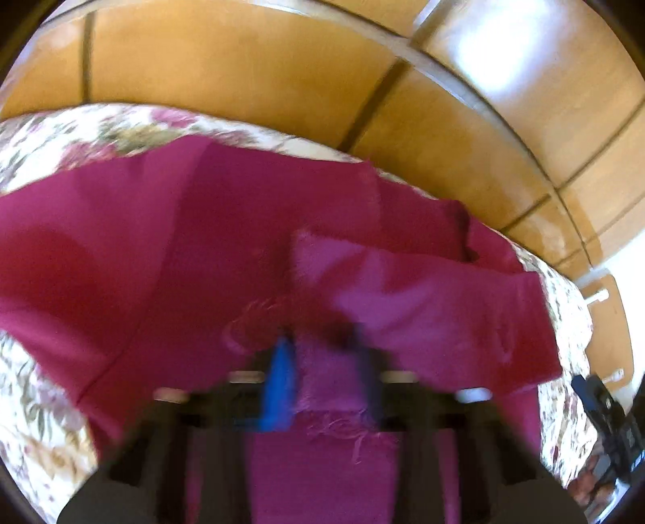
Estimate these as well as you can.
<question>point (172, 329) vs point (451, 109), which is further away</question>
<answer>Point (451, 109).</answer>
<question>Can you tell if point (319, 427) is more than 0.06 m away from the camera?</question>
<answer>Yes.</answer>
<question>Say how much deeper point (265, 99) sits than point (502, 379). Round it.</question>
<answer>0.06 m.</answer>
